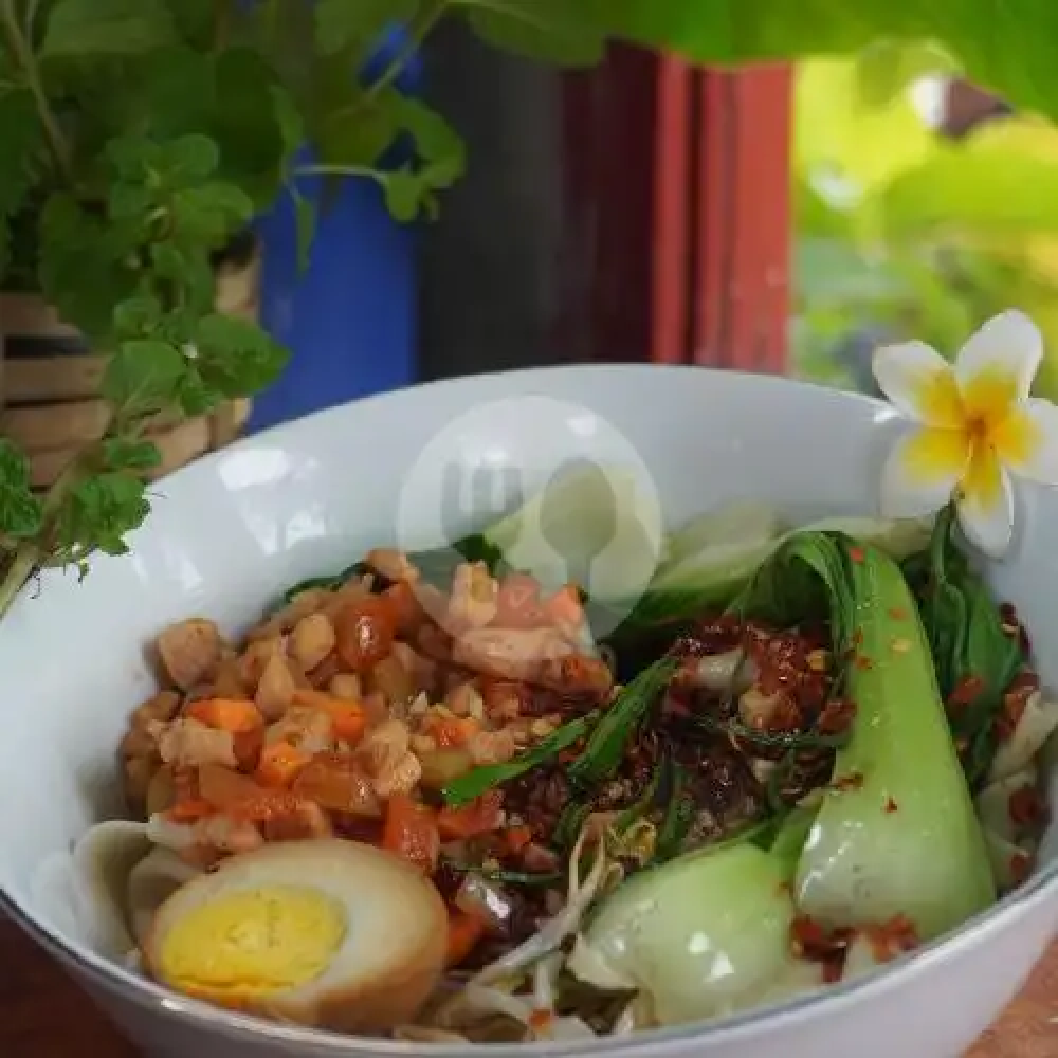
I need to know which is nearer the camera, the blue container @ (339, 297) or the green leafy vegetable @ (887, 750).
The green leafy vegetable, I think.
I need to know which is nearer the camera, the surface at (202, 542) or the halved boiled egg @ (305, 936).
The halved boiled egg @ (305, 936), I think.
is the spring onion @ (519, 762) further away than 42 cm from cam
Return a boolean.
true
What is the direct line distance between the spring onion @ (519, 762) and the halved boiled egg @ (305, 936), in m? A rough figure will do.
My estimate is 0.07 m.
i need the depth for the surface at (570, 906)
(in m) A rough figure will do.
Around 0.56 m.
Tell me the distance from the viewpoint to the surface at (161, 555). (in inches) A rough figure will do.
Close to 26 in.
